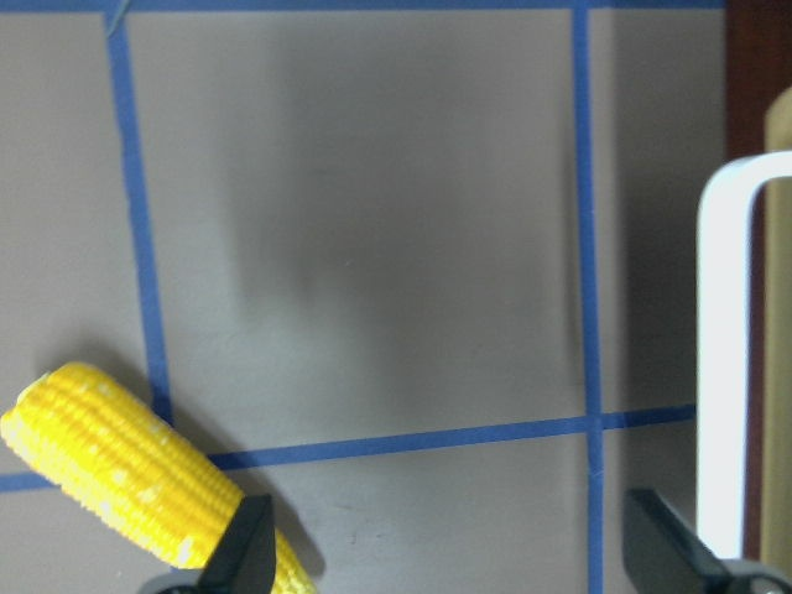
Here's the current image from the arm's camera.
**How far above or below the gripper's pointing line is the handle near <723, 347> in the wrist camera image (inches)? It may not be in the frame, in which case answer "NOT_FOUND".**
Up: 1.6 inches

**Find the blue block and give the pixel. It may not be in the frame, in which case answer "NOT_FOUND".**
NOT_FOUND

